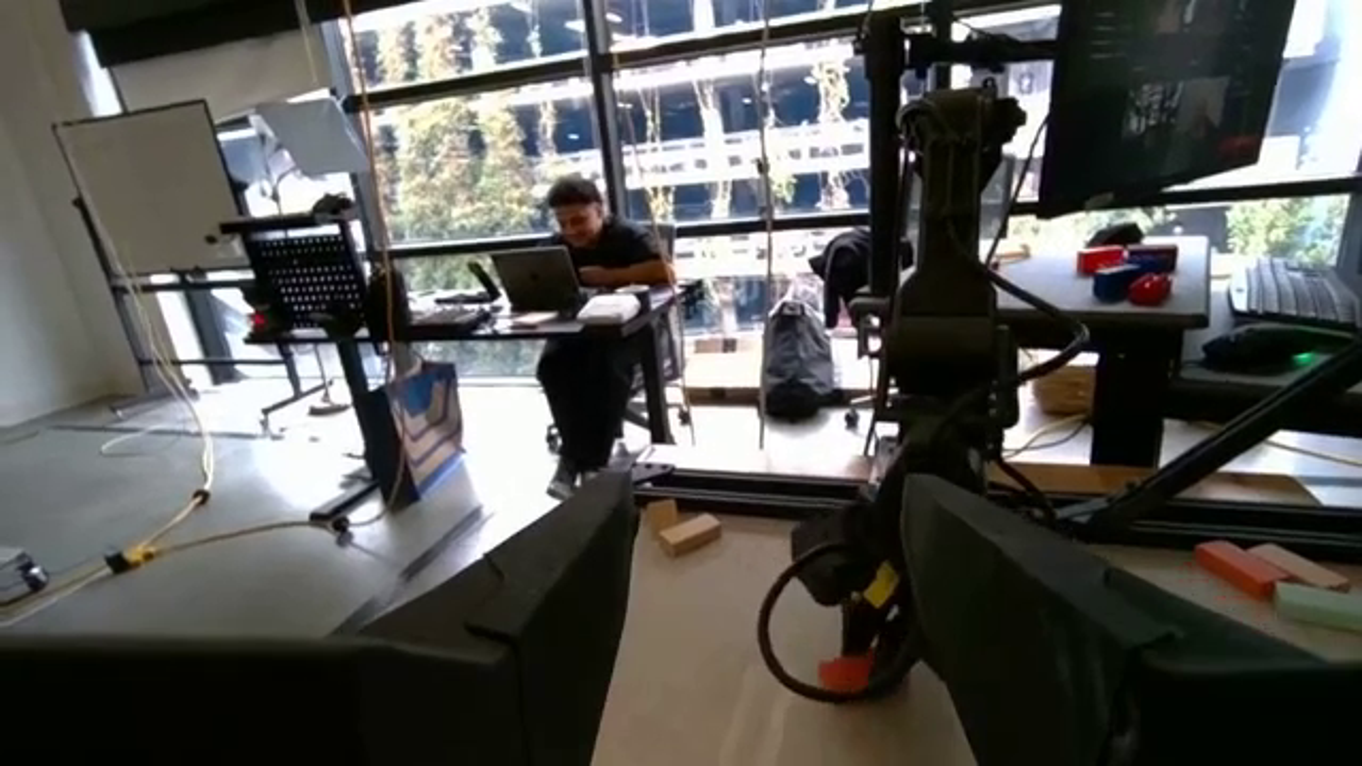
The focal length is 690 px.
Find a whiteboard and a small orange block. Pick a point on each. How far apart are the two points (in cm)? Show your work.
Whiteboard: pixel (143, 156), depth ≈ 355.4 cm
Small orange block: pixel (1222, 556), depth ≈ 57.6 cm
Difference across the image ≈ 356.3 cm
Depth difference = 355.4 − 57.6 = 297.8 cm
Distance = √(difference across the image² + depth difference²) = √(356.3² + 297.8²) = 464.4 cm
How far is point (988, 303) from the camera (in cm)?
42.5
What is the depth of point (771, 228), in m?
3.241
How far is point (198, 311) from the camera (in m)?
4.326
